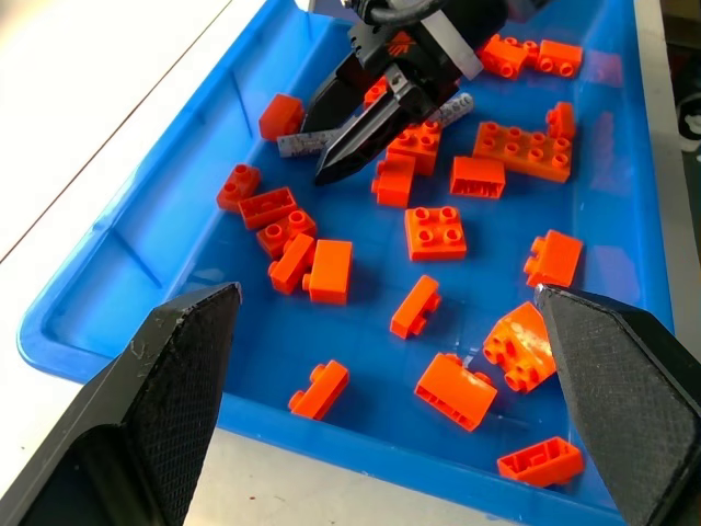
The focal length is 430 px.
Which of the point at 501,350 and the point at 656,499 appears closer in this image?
the point at 656,499

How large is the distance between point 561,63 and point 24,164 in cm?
36.8

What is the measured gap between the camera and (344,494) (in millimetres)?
172

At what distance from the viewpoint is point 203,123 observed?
21.5 centimetres

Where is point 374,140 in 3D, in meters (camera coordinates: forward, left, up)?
(0.226, -0.013, 0.065)

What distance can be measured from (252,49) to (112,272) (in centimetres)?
15.0

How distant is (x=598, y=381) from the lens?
75 millimetres

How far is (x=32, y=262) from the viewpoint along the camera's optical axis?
22.6cm

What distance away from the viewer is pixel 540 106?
0.30m

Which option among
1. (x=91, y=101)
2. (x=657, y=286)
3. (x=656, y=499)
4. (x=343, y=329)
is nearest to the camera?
(x=656, y=499)

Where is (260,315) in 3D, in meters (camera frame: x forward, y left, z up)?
(0.210, 0.043, -0.025)

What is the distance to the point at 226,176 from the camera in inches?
9.60

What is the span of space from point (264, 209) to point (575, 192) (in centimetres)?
18.0

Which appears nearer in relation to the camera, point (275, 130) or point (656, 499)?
point (656, 499)

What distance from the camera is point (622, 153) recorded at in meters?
0.21

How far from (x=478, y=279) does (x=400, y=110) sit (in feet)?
0.31

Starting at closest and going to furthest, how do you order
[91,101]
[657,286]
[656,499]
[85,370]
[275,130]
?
[656,499], [85,370], [657,286], [275,130], [91,101]

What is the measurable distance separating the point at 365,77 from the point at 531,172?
0.376ft

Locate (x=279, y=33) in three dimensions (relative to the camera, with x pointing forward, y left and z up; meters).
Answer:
(0.274, 0.045, 0.148)

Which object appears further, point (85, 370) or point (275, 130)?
point (275, 130)

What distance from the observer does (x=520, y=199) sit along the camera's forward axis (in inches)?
9.89

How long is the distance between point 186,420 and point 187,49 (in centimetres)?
34.5

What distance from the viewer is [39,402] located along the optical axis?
18.8cm
